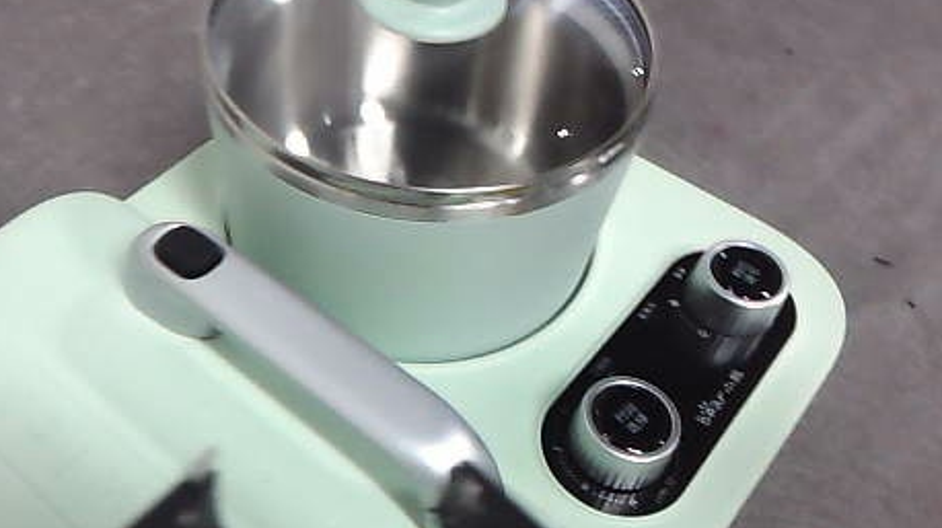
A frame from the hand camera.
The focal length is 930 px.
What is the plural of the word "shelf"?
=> The plural of "shelf" is "shelves".
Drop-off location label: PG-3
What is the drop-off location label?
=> The drop-off location label is PG-3.
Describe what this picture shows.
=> A pale green kitchen appliance sits on a grey surface, with a glass-lidded pot, a silver handle and a black panel with two knobs, and dark gripper tips show at the bottom edge.
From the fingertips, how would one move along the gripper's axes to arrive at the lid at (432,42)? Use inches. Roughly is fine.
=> Move 1 inch to the right, 1 inch up and 8 inches forward.
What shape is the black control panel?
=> A long strip with rounded ends
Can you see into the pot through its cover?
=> Yes, the cover is see-through and the shiny inside of the pot is visible.
